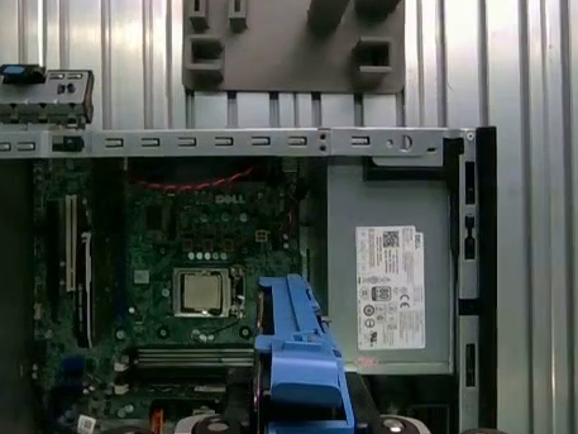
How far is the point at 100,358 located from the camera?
0.45 metres

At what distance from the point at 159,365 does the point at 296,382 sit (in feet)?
1.18

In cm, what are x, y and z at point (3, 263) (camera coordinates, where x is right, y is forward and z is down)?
(-22.5, 38.4, 3.7)

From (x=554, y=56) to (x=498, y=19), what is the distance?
0.210ft

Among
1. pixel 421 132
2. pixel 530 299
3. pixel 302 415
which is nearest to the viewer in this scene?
pixel 302 415

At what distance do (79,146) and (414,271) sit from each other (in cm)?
21.9

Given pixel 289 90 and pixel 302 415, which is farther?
pixel 289 90

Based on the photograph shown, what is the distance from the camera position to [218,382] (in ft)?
1.46

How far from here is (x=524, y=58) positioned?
478 millimetres

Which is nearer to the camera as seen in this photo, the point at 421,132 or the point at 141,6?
the point at 421,132

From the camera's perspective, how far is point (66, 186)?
1.457 ft

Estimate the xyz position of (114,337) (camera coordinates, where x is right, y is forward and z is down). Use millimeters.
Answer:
(-159, 452, 109)

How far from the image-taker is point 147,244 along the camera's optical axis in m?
0.45

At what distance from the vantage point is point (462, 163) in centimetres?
30.9

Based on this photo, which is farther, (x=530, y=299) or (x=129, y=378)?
(x=530, y=299)

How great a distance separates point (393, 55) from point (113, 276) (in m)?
0.30

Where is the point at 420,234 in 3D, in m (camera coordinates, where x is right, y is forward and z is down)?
(0.082, 0.319, 0.011)

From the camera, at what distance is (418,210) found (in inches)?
12.54

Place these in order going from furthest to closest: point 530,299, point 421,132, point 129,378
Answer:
point 530,299, point 129,378, point 421,132

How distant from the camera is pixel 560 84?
481mm

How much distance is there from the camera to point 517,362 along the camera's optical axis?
49.3 cm

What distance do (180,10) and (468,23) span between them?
274 millimetres

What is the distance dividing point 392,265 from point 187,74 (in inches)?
10.43
